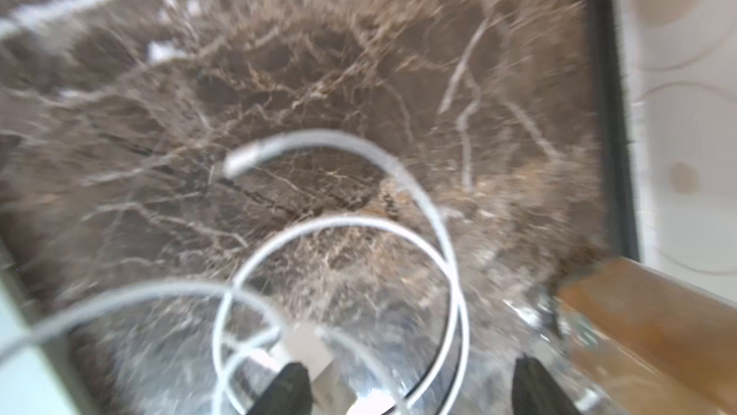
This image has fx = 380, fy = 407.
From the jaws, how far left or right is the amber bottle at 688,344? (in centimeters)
8.7 centimeters to the right

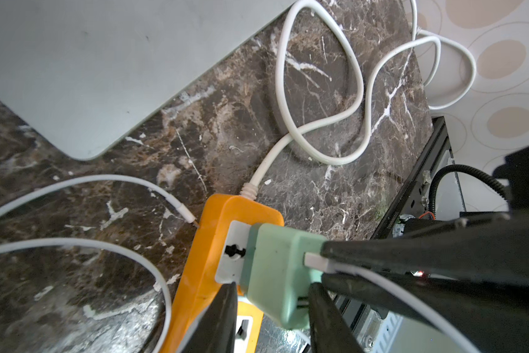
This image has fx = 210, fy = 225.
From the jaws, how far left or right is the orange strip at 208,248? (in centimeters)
3.5 centimeters to the left

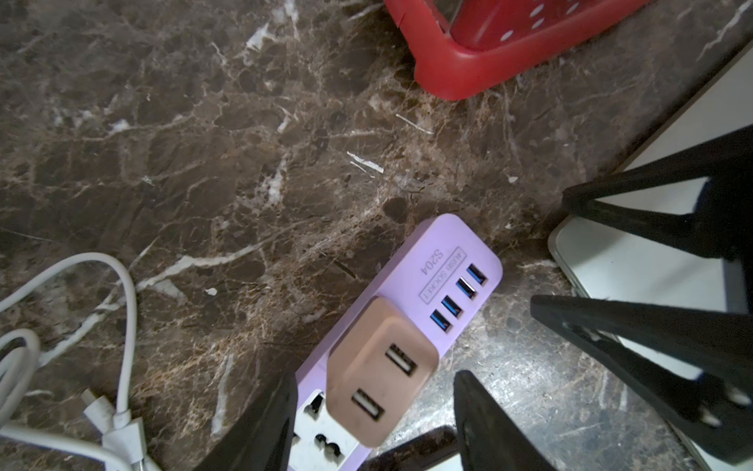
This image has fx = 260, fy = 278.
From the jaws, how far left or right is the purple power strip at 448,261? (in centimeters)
4.1 centimeters to the right

